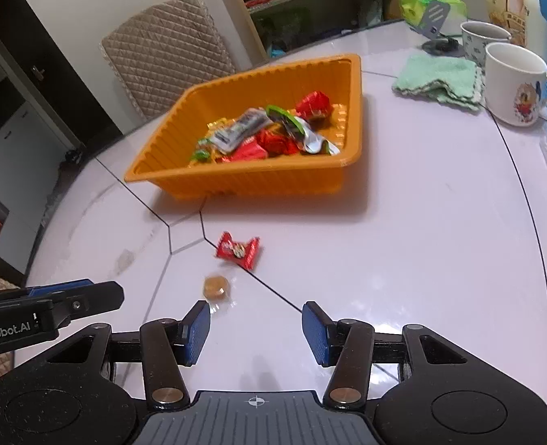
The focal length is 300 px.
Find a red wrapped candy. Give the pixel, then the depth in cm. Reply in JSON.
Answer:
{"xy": [237, 251], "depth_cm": 28.0}

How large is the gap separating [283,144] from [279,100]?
10.6 centimetres

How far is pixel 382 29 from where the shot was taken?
0.541 meters

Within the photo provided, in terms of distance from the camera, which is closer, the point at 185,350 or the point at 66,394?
the point at 66,394

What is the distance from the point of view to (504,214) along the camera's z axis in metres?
0.227

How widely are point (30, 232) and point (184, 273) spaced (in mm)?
2348

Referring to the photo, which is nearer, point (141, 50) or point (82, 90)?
point (141, 50)

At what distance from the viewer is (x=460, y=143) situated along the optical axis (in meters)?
0.293

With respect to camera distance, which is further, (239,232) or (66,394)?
(239,232)

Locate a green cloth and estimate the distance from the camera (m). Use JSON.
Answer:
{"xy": [439, 80], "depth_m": 0.319}

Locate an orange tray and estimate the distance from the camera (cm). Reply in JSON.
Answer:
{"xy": [257, 186], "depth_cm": 32.1}

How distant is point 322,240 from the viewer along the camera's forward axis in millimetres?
281

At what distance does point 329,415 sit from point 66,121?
3505 millimetres

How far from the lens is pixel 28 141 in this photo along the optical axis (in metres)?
2.016

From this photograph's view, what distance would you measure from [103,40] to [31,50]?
2.199 meters

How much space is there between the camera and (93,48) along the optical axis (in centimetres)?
102.1

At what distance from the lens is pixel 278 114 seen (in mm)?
361

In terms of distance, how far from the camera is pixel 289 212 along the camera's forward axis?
0.313 metres

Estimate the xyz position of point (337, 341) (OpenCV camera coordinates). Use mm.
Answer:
(22, 40, 95)

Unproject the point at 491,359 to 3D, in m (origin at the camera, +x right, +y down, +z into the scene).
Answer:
(0.165, 0.099, 0.166)
